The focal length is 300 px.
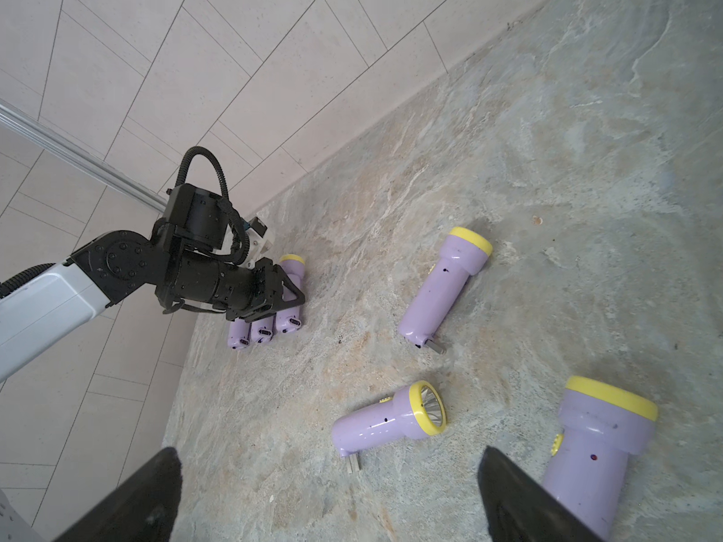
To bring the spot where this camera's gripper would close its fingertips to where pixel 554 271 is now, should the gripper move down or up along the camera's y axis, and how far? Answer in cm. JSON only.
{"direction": "up", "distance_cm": 5.4}

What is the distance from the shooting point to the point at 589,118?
34.5 cm

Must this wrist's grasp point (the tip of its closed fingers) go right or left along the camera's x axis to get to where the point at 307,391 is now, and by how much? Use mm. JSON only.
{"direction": "left", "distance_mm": 69}

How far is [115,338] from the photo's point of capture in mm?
657

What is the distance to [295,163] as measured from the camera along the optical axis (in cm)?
69.2

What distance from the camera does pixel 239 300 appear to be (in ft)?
1.326

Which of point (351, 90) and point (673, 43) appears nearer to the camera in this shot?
point (673, 43)

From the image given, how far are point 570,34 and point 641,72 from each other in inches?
4.32

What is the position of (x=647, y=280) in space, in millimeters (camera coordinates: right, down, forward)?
(216, 7, 262)

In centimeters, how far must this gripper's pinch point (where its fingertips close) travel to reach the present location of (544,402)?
23.9

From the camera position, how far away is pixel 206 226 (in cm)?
35.7

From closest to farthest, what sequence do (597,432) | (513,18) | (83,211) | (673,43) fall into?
1. (597,432)
2. (673,43)
3. (513,18)
4. (83,211)

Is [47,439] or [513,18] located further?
[47,439]

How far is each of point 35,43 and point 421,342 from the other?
788mm

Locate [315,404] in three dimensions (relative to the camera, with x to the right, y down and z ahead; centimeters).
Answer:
(-6.6, 17.1, 40.4)

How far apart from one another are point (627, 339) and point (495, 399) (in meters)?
0.104

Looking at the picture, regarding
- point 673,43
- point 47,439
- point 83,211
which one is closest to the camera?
point 673,43

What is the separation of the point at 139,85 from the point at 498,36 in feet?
2.055

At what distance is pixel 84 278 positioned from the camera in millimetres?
271

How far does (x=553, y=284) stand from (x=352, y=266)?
0.836 feet

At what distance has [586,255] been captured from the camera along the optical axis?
0.292 meters

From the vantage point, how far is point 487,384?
29.4cm

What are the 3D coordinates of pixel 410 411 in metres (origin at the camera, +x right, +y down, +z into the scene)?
(0.042, 0.120, 0.278)

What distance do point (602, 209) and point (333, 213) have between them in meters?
0.372

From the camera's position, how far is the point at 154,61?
0.514 meters

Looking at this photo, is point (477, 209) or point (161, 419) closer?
point (477, 209)

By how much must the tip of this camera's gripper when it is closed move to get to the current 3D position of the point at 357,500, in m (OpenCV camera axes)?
(0.006, 0.175, 0.226)
